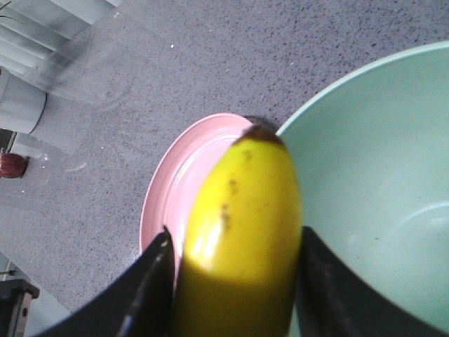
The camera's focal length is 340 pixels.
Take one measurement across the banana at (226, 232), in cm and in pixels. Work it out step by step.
Real size ≈ 3.1 cm
Edges: (187, 227), (300, 242)
Size in the image = √((300 − 187)² + (242 − 227)²) = 114 px
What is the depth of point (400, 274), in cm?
21.6
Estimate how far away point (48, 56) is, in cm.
123.8
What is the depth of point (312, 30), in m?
0.349
